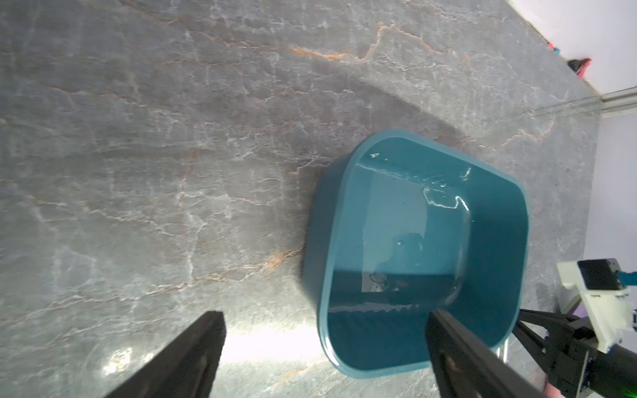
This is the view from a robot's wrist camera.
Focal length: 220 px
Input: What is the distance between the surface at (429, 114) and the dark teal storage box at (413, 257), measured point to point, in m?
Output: 0.158 m.
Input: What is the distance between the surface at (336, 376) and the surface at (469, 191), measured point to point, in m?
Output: 0.244 m.
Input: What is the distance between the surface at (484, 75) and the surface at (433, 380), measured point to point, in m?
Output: 0.385 m.
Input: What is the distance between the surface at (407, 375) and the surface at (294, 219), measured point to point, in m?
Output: 0.232 m.
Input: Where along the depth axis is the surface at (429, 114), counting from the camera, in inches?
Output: 10.3 in.
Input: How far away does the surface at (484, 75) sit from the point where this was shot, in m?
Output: 0.304 m.
